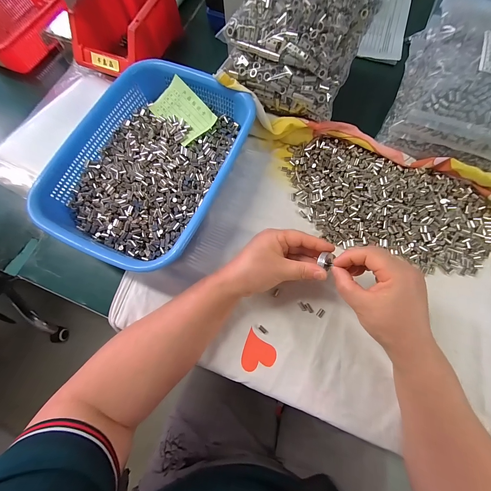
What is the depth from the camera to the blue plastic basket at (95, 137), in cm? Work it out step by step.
Edges: (195, 69), (93, 257)
Real span parallel to the image plane ≈ 30.2 cm
Span in pixels = √((195 - 93)² + (257 - 69)²) = 214 px
Focal length ≈ 230 px
Depth = focal length · real span / span in pixels = 230 · 30.2 / 214 = 32.5 cm
